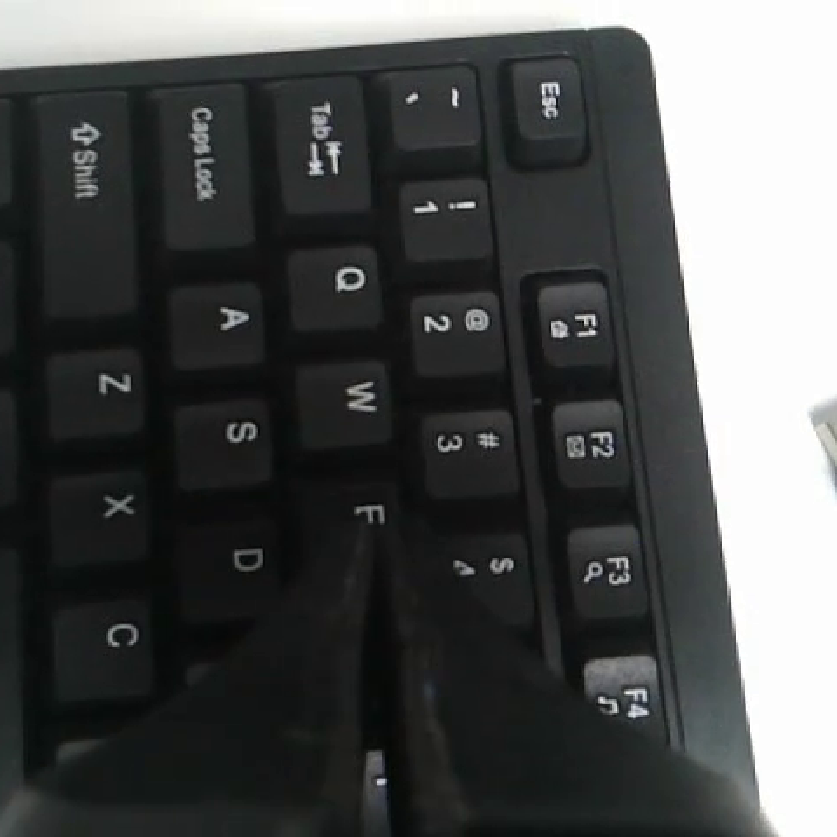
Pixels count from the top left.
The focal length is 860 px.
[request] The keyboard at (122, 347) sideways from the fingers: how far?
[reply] About 0.040 metres to the left, I think.
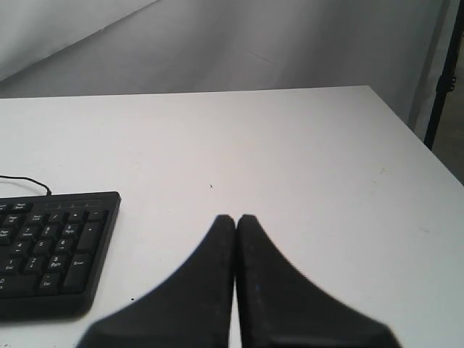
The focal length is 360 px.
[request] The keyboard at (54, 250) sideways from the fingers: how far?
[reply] About 0.159 metres to the left, I think.
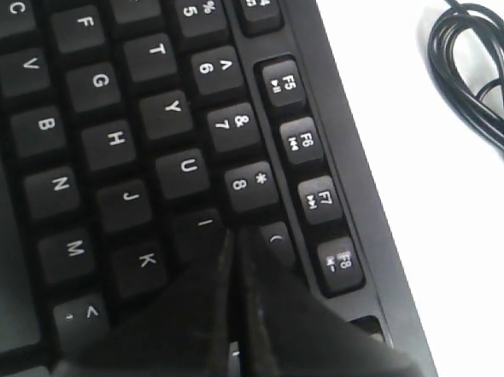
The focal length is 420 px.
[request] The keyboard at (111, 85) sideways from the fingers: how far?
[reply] About 0.038 metres to the left, I think.
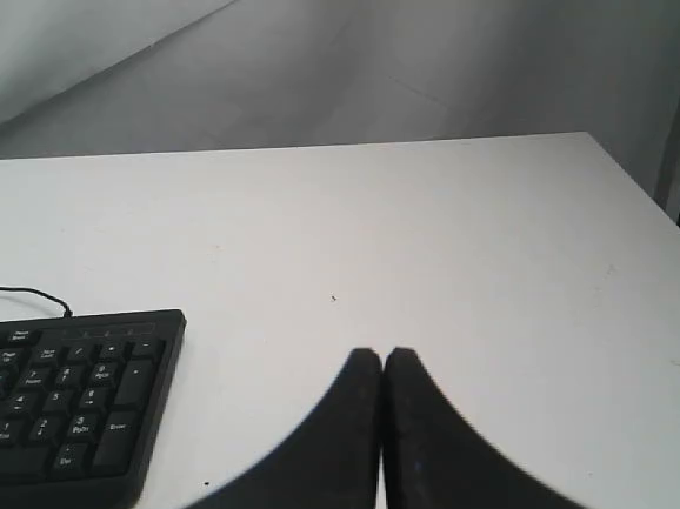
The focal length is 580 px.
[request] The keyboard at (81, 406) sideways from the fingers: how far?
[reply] About 0.159 metres to the left, I think.
